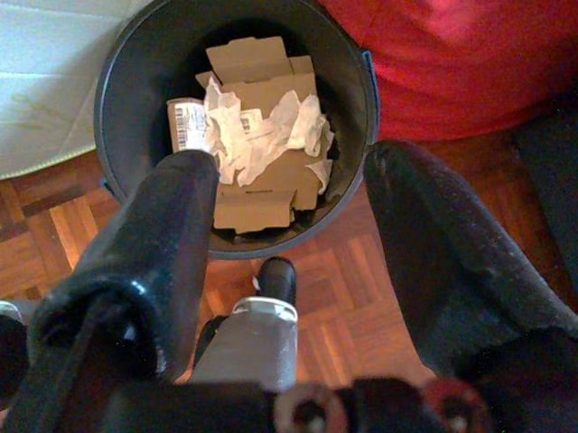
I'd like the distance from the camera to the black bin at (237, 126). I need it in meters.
~0.504 m

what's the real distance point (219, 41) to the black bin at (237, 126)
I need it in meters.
~0.110 m

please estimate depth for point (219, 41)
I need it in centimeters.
~44.2 cm

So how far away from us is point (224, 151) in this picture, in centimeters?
~50.9 cm

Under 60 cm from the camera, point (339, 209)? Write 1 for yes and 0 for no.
1

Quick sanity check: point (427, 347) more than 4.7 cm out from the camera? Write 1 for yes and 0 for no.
1

